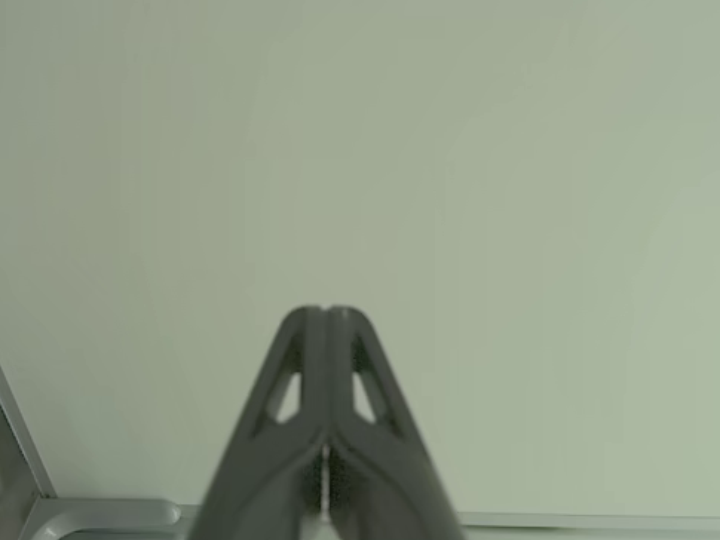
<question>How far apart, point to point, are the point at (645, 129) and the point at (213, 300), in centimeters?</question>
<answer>About 40.5 centimeters</answer>
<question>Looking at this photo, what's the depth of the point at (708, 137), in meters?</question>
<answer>About 0.587 meters</answer>
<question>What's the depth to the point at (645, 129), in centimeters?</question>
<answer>About 58.6 centimeters</answer>
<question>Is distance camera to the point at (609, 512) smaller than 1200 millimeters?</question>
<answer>Yes</answer>
